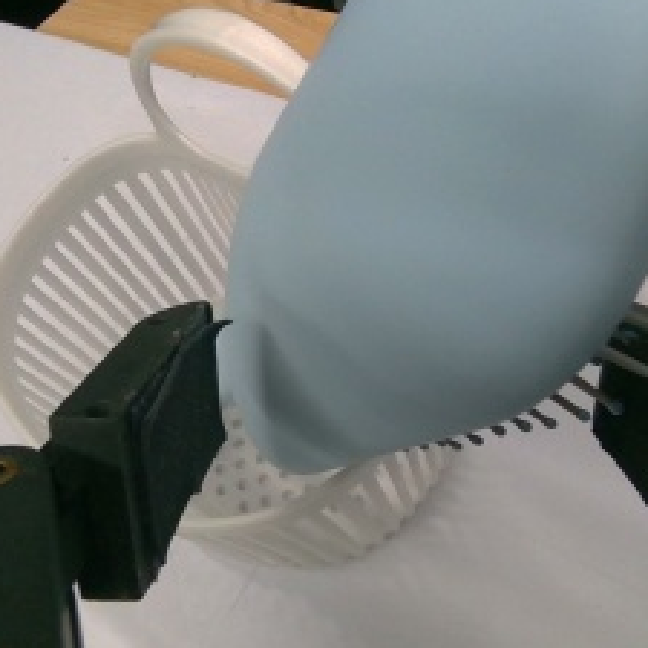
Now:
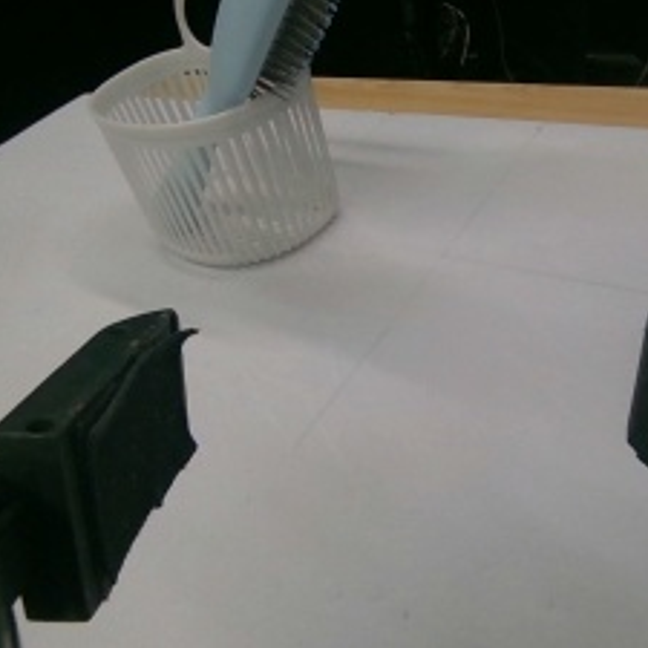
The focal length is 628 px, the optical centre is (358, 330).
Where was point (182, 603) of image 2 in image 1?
out of view
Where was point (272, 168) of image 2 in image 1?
[369, 500]
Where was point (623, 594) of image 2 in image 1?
out of view
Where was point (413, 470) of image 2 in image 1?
out of view
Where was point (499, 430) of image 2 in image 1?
out of view
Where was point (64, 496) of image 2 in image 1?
on the gripper
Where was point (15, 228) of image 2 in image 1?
out of view
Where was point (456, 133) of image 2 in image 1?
hidden
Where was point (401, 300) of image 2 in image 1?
out of view
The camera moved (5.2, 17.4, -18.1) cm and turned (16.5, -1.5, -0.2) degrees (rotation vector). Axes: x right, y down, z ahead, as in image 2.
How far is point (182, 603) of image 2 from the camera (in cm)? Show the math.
In image 1: out of view, so can't triangulate
Estimated depth ≈ 21.9 cm
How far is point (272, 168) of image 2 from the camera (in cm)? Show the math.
In image 1: (369, 500)
Lens distortion: small
With the camera's turn undone = (369, 500) rotated by (-16.5, 1.5, 0.2) degrees = (387, 717)
Parallax in y = 717 - 168 = 549 px
Pixels from centre = 717 - 330 = 387 px
Depth = (focal length * move down - pixels from centre * move ahead) / parallax = (628 * 17.4 - 387 * (-18.1)) / 549 = (10927.2 - (-7004.7)) / 549 = 17931.9 / 549 = 32.7 cm
